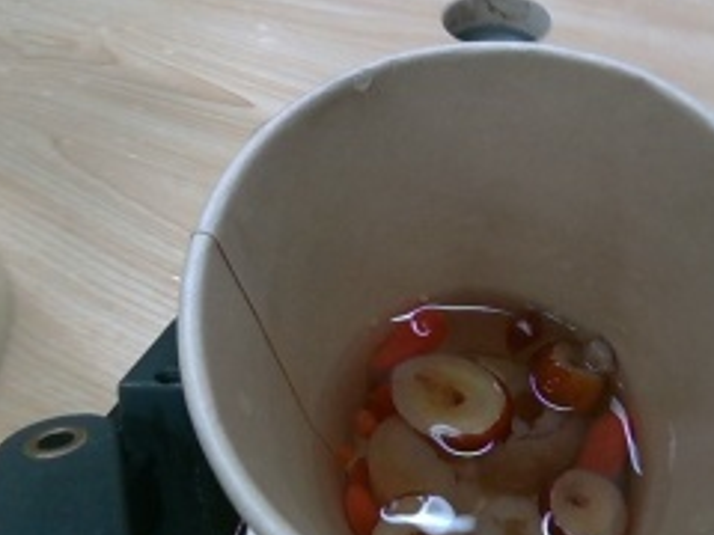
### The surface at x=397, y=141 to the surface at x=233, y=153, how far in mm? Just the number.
158

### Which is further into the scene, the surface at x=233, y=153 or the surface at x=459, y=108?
surface at x=233, y=153

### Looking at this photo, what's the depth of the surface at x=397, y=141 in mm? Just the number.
96

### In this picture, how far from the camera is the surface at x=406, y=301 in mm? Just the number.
134

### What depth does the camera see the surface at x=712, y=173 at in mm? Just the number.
79

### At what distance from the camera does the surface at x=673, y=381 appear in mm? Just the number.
95

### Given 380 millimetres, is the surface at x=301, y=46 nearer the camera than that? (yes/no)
yes

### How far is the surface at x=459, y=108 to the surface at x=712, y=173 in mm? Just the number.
36

